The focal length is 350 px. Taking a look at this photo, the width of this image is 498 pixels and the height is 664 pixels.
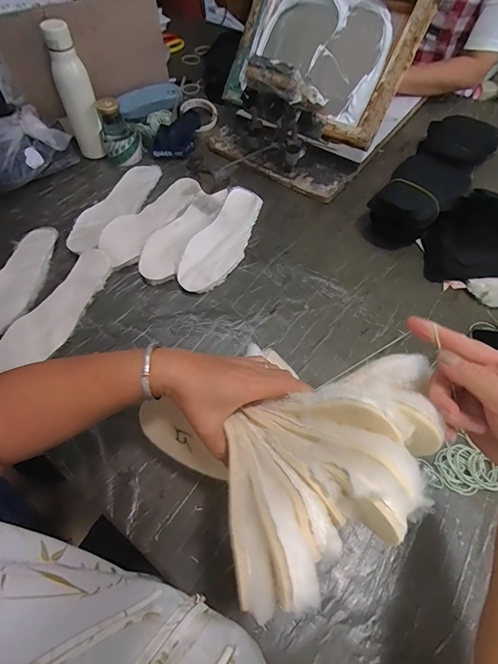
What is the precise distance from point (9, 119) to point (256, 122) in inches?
20.31

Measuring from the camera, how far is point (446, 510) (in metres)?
0.429

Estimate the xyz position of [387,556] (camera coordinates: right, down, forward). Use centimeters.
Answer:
(15.9, 25.7, 40.4)

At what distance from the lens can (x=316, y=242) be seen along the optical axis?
0.669 meters

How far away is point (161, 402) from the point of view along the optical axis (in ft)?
1.309

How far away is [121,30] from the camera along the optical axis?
68.9 centimetres

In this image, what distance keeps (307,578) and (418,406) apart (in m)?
0.151

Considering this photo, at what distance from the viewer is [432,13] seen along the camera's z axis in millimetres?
609

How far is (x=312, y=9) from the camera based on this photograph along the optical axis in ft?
2.311

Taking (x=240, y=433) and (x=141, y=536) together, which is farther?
(x=141, y=536)

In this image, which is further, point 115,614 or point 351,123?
point 351,123

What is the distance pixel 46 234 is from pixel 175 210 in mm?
250

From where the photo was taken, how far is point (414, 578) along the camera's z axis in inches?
15.55

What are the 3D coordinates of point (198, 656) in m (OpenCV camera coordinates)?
(-0.037, 0.242, 0.263)

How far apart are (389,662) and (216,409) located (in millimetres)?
316

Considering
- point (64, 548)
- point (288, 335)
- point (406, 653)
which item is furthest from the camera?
point (288, 335)

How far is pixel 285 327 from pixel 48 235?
19.22 inches

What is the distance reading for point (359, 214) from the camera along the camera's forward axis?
709 millimetres

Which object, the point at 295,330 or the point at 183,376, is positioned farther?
the point at 295,330

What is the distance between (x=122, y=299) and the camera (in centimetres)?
61.5

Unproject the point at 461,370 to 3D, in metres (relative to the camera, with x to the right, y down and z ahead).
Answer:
(0.166, 0.030, 0.274)

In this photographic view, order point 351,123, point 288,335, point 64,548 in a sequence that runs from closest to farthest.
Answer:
point 64,548 < point 288,335 < point 351,123

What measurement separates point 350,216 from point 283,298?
9.74 inches
